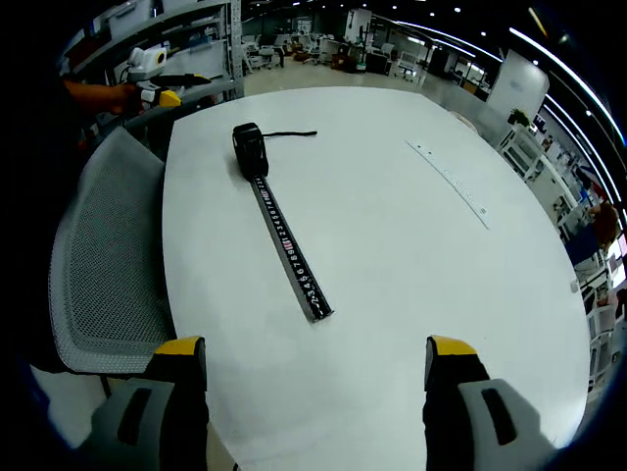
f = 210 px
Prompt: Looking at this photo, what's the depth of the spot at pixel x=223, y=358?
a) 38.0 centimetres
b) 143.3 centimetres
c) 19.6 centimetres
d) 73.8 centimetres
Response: c

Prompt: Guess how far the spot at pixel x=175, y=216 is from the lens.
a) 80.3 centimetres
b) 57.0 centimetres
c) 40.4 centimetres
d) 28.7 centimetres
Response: d

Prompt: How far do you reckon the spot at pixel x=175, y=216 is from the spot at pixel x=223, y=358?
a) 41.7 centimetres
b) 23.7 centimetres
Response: b

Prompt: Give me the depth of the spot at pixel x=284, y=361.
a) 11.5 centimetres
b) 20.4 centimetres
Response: b

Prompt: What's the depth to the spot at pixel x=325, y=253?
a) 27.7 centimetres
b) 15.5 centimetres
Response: a

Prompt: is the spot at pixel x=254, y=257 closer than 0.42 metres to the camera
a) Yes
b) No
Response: a

